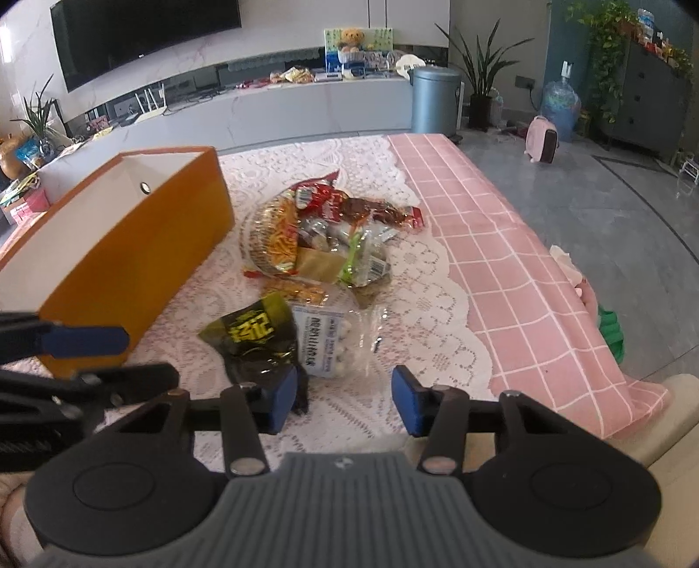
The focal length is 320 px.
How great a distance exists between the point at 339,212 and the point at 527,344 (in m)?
0.25

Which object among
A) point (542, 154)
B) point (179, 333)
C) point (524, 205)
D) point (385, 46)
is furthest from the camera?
point (385, 46)

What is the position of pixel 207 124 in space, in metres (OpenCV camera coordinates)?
(-0.733, -0.916, 1.489)

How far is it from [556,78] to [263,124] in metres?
2.02

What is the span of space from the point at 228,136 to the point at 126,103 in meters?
0.80

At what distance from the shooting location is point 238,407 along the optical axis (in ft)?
0.27

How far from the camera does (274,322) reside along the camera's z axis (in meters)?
0.23

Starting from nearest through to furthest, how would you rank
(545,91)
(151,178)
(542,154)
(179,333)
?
(179,333), (151,178), (542,154), (545,91)

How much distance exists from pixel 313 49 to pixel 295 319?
6.204 feet

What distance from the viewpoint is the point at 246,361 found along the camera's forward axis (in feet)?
0.76

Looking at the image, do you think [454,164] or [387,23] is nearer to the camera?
[454,164]

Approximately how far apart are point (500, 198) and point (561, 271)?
0.526 feet

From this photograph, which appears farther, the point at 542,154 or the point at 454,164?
the point at 542,154

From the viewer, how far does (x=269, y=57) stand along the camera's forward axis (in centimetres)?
150.1

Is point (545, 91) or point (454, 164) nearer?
point (454, 164)

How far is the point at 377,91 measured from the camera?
4.819ft

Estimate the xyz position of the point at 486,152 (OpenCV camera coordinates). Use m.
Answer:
(0.731, -0.726, 1.454)

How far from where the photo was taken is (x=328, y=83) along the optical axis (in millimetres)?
1419

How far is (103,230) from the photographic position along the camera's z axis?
0.40 meters

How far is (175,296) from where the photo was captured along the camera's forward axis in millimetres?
334

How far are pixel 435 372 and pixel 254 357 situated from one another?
146 millimetres

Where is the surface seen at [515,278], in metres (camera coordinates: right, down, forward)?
(0.188, -0.017, 0.325)

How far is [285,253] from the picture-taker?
1.004 ft
